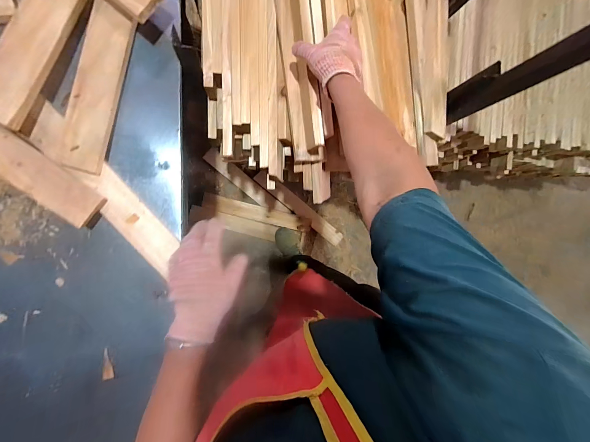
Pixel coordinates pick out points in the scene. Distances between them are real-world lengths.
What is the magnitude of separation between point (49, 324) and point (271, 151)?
0.561 m

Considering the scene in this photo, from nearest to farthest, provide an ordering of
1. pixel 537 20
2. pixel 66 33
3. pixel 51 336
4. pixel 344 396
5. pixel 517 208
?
pixel 344 396
pixel 66 33
pixel 51 336
pixel 537 20
pixel 517 208

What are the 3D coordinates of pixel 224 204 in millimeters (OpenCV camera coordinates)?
(-330, -77, 1288)

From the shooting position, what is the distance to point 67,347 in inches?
21.78

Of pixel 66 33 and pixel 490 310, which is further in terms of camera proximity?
pixel 66 33

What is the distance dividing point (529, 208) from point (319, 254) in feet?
4.080

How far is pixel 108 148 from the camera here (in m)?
0.534

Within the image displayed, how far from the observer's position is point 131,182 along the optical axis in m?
0.550

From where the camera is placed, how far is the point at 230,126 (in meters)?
0.580

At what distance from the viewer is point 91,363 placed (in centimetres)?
55.9

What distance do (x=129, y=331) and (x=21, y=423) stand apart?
0.283m

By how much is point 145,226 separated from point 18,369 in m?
0.376

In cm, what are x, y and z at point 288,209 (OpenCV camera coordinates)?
(-3.0, -5.4, 133.1)

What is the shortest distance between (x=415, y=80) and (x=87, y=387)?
96.6 cm

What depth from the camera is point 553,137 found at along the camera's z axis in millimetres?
926

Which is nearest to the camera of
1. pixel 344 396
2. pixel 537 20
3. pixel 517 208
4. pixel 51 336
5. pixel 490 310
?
pixel 490 310

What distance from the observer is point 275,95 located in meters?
0.595

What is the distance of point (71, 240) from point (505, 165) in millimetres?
1319

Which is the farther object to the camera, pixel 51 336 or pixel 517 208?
pixel 517 208

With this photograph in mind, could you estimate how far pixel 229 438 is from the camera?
0.263 meters

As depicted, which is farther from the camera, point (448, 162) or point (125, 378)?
point (448, 162)

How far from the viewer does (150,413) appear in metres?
0.357

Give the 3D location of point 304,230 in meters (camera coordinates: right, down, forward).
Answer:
(0.048, 0.048, 1.366)
